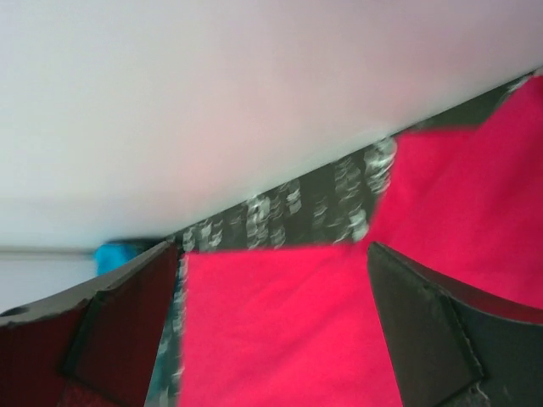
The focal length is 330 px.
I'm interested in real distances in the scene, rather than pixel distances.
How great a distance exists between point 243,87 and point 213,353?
0.454 m

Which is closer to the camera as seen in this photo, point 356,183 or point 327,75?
point 327,75

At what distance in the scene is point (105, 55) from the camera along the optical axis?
0.633ft

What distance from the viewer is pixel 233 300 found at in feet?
1.679

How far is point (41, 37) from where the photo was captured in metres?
0.176

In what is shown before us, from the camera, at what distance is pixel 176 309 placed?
67.6 cm

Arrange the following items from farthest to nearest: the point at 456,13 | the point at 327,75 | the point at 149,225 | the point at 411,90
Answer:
the point at 149,225 → the point at 411,90 → the point at 327,75 → the point at 456,13

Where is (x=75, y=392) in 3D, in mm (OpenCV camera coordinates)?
(-45, 42, 75)

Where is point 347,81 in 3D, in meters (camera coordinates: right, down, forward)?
(0.053, -0.091, 0.241)

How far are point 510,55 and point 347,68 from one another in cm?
11.2

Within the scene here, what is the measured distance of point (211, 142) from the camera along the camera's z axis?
0.317m

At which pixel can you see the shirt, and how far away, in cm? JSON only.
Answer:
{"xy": [280, 338], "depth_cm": 41.8}

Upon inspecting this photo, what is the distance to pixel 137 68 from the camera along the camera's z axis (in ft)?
0.675

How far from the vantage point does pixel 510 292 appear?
22.9 centimetres

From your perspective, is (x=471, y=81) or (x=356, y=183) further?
(x=356, y=183)

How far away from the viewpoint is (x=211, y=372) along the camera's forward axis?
0.541 metres

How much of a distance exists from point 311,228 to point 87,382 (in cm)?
33.3
